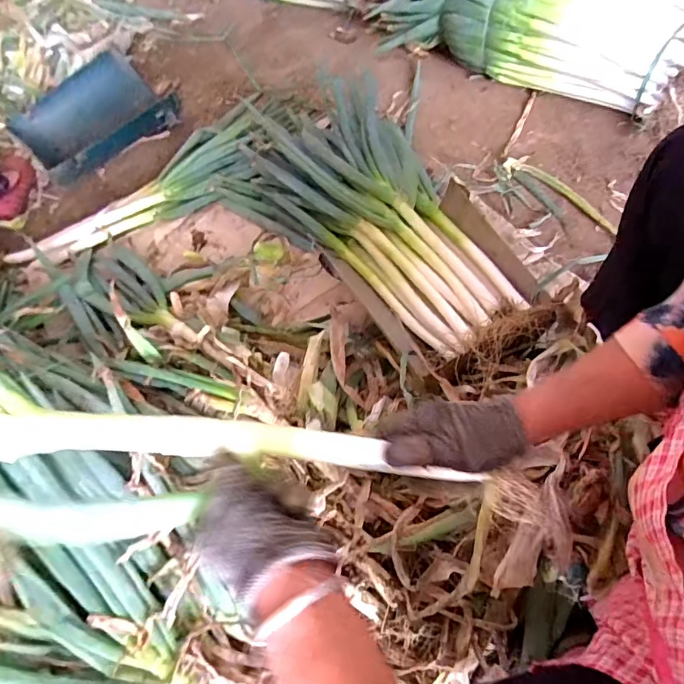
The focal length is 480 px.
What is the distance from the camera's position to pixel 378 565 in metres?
0.64

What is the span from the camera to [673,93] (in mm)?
872

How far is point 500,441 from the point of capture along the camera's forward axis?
13.94 inches

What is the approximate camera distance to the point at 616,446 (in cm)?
53.2

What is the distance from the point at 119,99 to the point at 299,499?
1496 mm

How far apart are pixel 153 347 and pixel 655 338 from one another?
773 mm

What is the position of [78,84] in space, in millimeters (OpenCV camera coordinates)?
(-705, -714, 1445)

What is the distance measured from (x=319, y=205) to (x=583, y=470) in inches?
26.69

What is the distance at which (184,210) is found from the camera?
4.010 ft

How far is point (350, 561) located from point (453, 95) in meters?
1.16

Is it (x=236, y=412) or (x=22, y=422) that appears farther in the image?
(x=236, y=412)

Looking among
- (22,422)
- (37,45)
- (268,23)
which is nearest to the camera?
(22,422)

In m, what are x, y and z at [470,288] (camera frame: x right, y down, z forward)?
(0.230, -0.094, 0.803)

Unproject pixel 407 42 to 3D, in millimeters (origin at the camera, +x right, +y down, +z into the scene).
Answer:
(193, -831, 1298)

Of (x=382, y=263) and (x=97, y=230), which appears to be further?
(x=97, y=230)

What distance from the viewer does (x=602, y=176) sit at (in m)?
0.97

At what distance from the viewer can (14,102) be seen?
150.8 centimetres

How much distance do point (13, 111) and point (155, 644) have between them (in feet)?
4.91

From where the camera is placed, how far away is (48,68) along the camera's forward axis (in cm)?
154.7

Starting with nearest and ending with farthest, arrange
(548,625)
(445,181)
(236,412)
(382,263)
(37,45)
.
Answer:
(548,625) → (236,412) → (382,263) → (445,181) → (37,45)

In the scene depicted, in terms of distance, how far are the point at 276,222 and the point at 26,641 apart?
0.82 m

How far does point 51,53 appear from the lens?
5.114 ft

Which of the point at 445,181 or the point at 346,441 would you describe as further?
the point at 445,181
